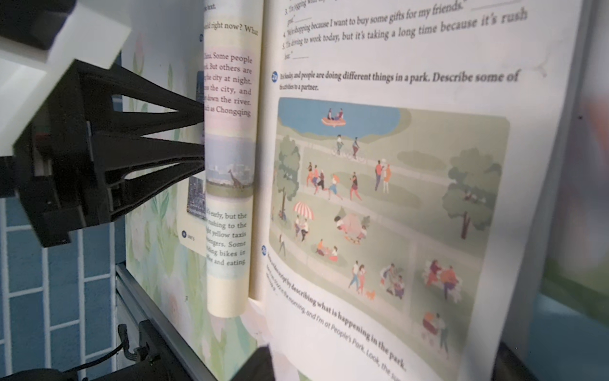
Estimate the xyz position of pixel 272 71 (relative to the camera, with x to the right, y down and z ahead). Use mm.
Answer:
(-17, -64, 188)

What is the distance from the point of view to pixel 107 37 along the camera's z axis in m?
0.17

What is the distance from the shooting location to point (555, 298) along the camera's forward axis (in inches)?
3.27

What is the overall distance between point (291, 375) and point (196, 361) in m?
0.17

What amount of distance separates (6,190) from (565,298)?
0.885ft

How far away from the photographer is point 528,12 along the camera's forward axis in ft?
0.25

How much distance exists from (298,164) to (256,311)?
0.11 m

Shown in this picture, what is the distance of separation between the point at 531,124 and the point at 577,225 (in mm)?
29

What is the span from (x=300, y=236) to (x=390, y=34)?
0.10m

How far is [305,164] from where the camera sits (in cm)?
16.2

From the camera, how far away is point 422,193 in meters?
0.11

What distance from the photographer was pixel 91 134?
0.21 metres

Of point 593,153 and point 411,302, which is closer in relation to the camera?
point 593,153

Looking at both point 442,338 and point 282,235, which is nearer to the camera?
point 442,338

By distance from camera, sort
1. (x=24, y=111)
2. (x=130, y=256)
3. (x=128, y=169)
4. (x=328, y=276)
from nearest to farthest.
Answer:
1. (x=328, y=276)
2. (x=24, y=111)
3. (x=128, y=169)
4. (x=130, y=256)

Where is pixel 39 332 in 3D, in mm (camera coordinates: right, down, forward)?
(-387, 194, 589)

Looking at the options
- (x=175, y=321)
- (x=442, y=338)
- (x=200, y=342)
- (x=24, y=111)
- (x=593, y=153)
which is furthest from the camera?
(x=175, y=321)

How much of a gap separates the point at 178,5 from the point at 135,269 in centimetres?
35.2

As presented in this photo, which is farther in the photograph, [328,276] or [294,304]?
[294,304]

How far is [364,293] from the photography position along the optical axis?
137mm

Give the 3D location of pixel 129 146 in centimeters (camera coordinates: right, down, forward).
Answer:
(-10.1, -2.5, 21.6)

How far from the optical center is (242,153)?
196mm

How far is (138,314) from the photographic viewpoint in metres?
0.51
